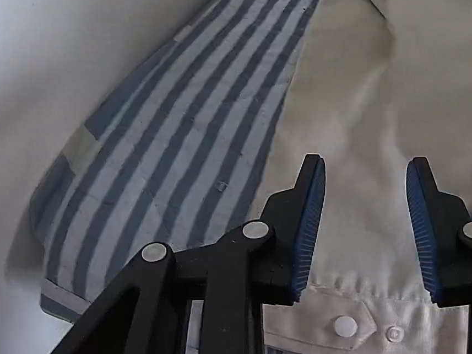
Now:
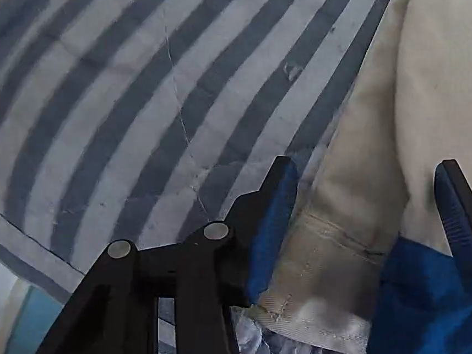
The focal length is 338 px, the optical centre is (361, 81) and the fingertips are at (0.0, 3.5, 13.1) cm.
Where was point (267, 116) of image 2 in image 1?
[210, 214]
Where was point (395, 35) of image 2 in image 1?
[286, 144]
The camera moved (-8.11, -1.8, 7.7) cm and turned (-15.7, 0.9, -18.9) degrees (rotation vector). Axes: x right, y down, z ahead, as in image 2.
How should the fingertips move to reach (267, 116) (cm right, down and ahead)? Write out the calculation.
Same point in image 1: (210, 214)
Lens distortion: too large to triangulate
Depth by eye ≈ 13.1 cm
Right of the camera = (x − centre x) × depth ÷ focal length = (267 − 361) × 13.1 ÷ 338 = -3.6 cm
Down from the camera = (y − centre y) × depth ÷ focal length = (116 − 81) × 13.1 ÷ 338 = 1.4 cm
Offset = (right, down, depth) − fingertips = (-3.6, 1.4, 13.1) − (0.0, 3.5, 13.1) = (-3.6, -2.1, 0.0) cm
Would closing now pinch that exact spot? no
